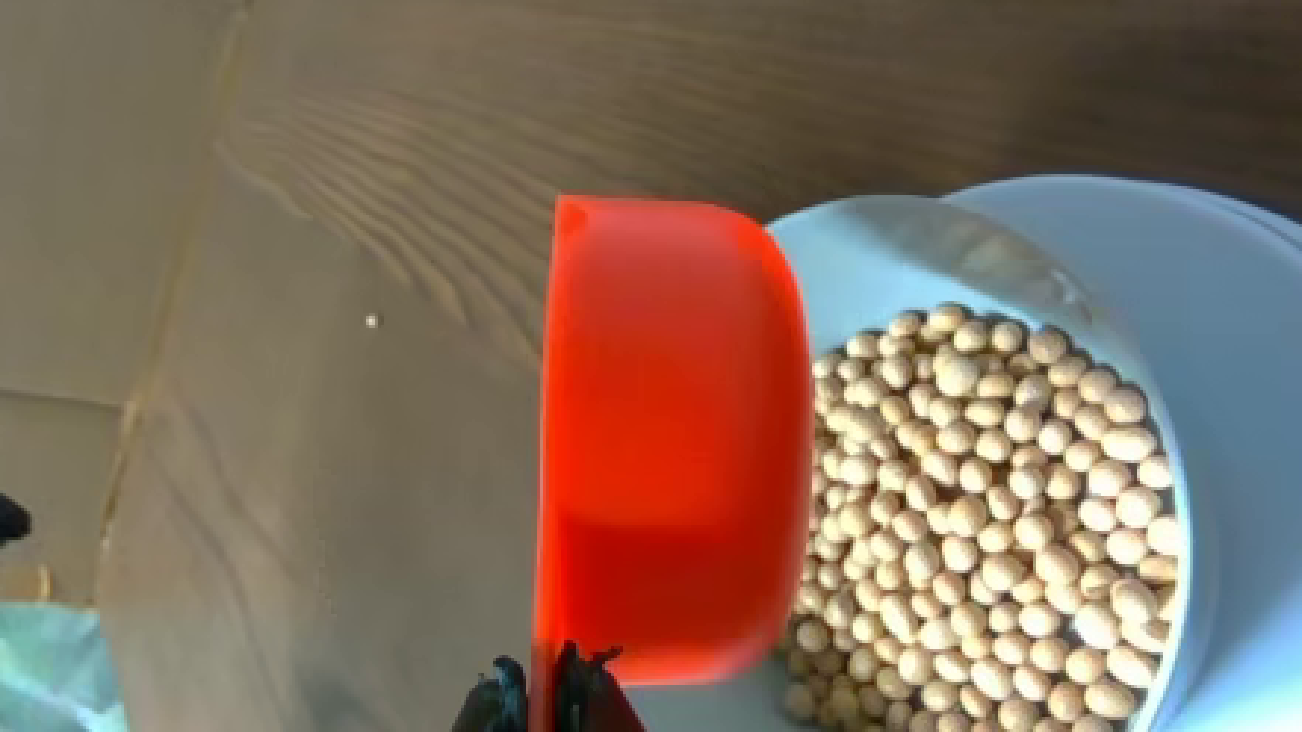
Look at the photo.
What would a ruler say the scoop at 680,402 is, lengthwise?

about 6.4 cm

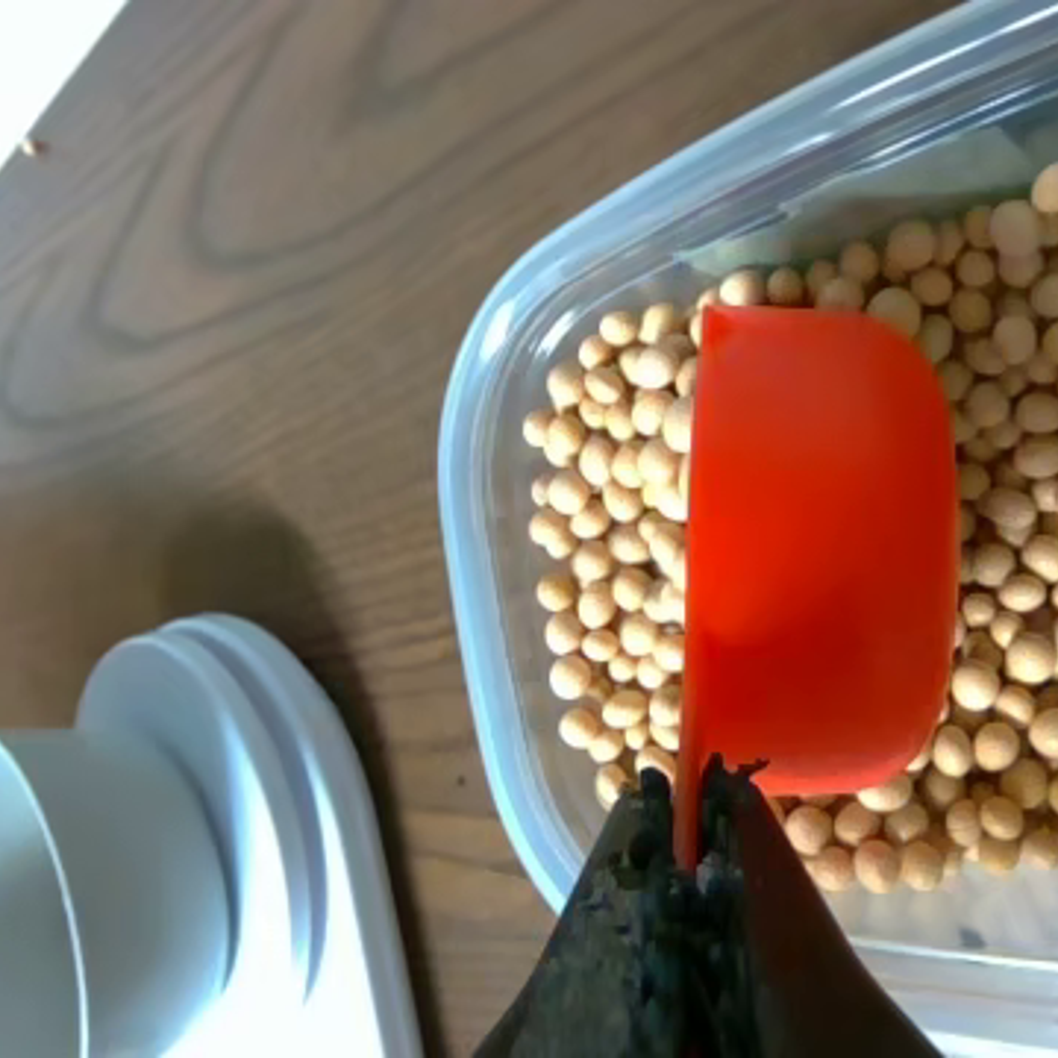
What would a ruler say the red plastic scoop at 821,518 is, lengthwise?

about 5.8 cm

